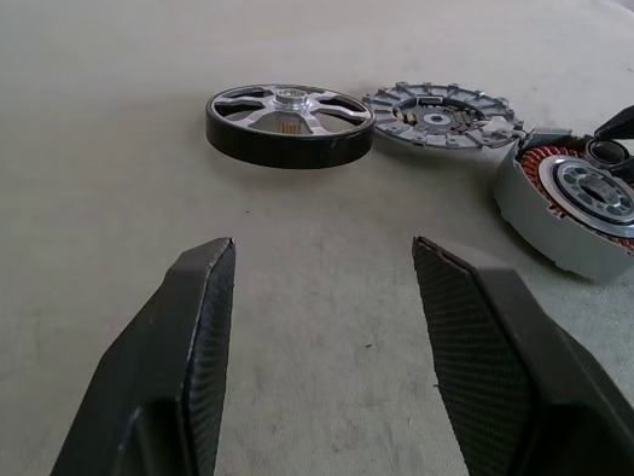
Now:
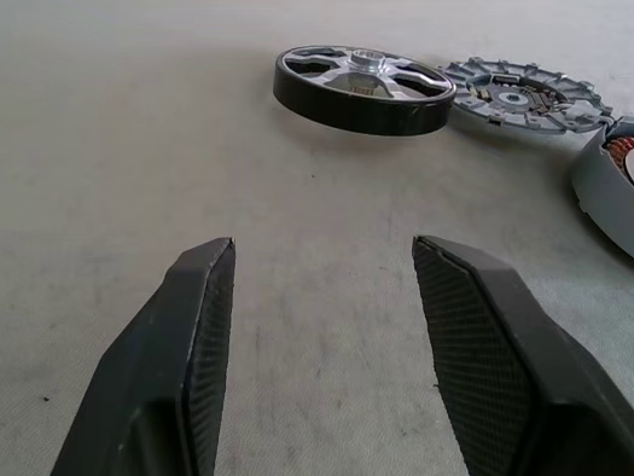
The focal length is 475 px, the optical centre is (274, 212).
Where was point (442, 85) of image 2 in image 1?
[362, 115]
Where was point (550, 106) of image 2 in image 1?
[470, 124]
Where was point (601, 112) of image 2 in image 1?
[514, 127]
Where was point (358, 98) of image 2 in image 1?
[281, 137]
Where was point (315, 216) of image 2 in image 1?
[250, 250]
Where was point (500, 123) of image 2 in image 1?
[423, 145]
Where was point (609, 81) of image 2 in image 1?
[531, 92]
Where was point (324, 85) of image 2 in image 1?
[248, 127]
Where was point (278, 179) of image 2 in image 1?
[213, 218]
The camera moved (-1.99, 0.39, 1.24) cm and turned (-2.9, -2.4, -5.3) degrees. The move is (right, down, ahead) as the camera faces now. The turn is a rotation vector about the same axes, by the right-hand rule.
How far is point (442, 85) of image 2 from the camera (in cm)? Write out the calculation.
Same point in image 1: (362, 115)
Lens distortion: small
With the camera's turn undone = (362, 115) rotated by (2.9, 2.4, 5.3) degrees = (394, 98)
Parallax in x = 394 - 442 = -48 px
Pixels from centre = 394 - 274 = 120 px
Depth = (focal length * move right - pixels from centre * move ahead) / parallax = (475 * (-1.99) - 120 * 1.24) / (-48) = (-945.25 - 148.8) / (-48) = -1094.05 / (-48) = 22.8 cm
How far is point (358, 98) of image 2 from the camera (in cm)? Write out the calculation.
Same point in image 1: (281, 137)
Lens distortion: small
With the camera's turn undone = (281, 137) rotated by (2.9, 2.4, 5.3) degrees = (309, 114)
Parallax in x = 309 - 358 = -49 px
Pixels from centre = 309 - 274 = 35 px
Depth = (focal length * move right - pixels from centre * move ahead) / parallax = (475 * (-1.99) - 35 * 1.24) / (-49) = (-945.25 - 43.4) / (-49) = -988.65 / (-49) = 20.2 cm
